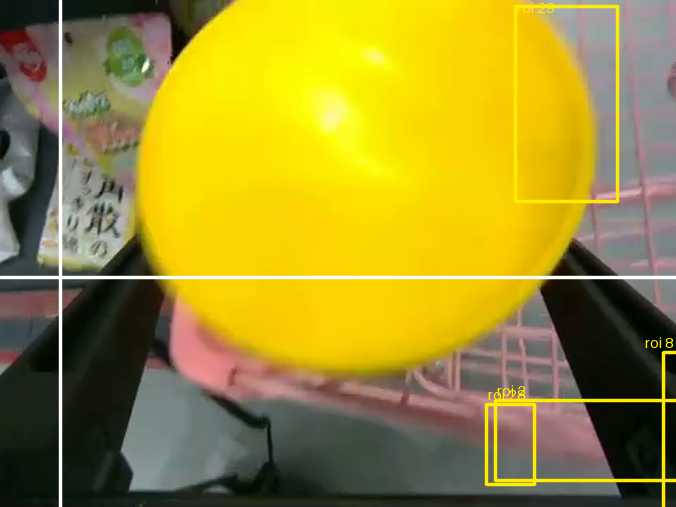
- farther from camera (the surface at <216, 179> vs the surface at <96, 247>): the surface at <96, 247>
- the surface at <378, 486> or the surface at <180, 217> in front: the surface at <180, 217>
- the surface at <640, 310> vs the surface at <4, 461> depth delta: 1.3 in
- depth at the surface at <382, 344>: 3.0 in
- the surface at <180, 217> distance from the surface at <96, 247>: 18.0 in
